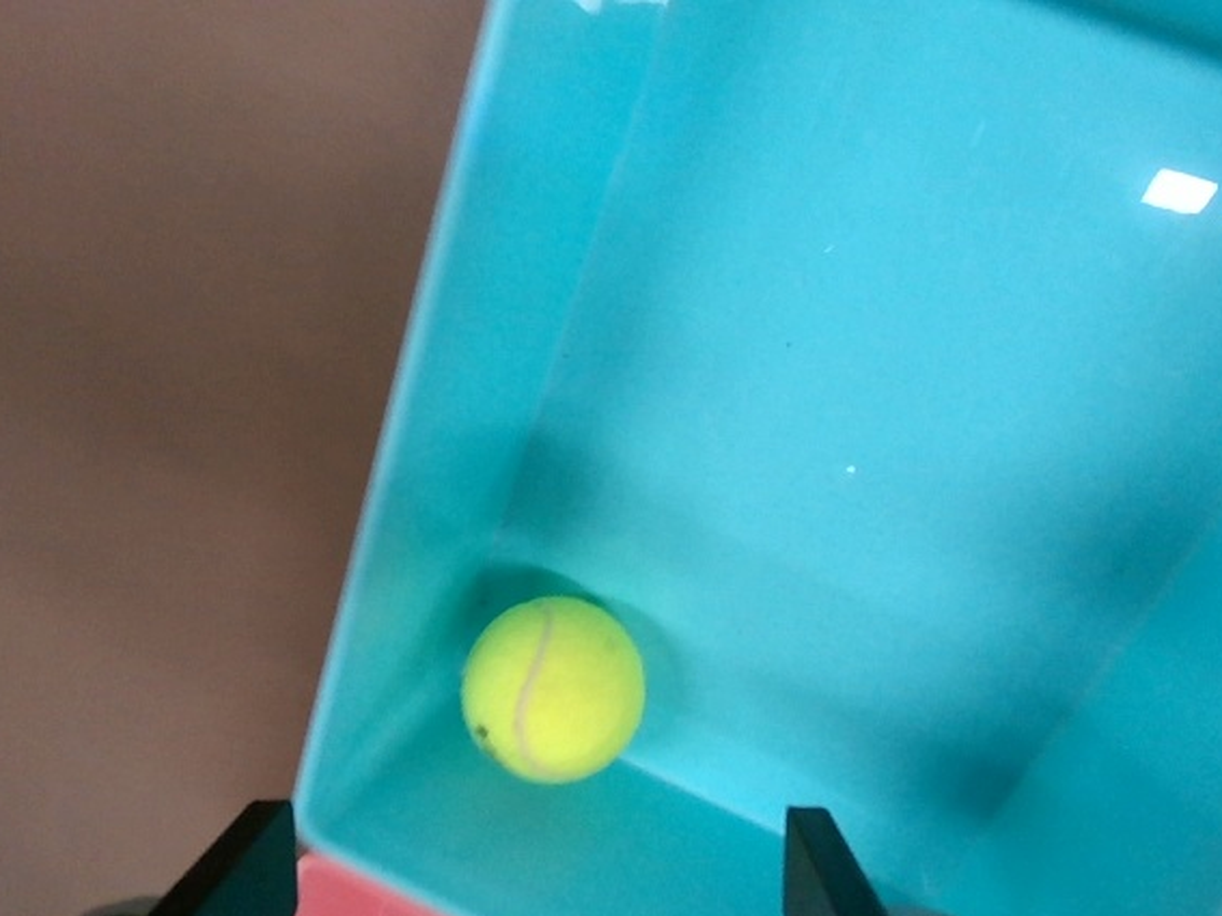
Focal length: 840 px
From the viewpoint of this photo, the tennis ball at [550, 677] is 0.28 metres away.
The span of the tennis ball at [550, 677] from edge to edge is 0.06 metres.
